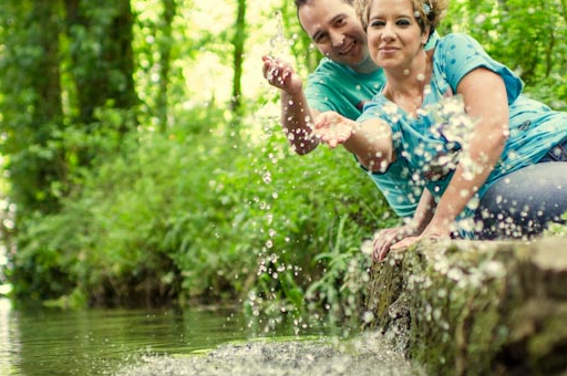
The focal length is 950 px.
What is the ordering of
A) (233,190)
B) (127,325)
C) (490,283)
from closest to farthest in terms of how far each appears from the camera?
(490,283) < (127,325) < (233,190)

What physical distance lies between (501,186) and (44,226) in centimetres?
1368

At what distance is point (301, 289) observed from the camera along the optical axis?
933 centimetres

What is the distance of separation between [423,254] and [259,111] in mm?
6549

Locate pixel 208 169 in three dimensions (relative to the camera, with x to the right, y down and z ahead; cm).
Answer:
(-100, -24, 1272)

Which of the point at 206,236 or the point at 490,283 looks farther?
the point at 206,236

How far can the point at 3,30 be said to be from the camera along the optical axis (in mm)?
21321

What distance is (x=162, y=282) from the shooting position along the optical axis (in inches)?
533

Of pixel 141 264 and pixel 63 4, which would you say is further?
pixel 63 4

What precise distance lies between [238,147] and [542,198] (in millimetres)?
8422

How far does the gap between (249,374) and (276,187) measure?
4.94 meters

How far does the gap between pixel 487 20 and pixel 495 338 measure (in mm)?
5497

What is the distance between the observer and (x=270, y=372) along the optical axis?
420 cm

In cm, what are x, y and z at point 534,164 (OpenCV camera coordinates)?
(125, -12, 471)

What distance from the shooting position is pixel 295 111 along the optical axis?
195 inches

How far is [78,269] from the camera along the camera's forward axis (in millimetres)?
15680

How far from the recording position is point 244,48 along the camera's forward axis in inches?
881

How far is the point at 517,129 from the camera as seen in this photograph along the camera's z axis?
4.82m

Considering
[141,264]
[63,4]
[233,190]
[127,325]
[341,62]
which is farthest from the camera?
[63,4]

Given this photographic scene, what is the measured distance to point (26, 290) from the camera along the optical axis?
64.4ft

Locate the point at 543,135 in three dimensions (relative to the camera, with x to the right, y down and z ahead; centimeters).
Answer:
(131, -27, 479)

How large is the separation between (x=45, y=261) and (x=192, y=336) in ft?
41.2
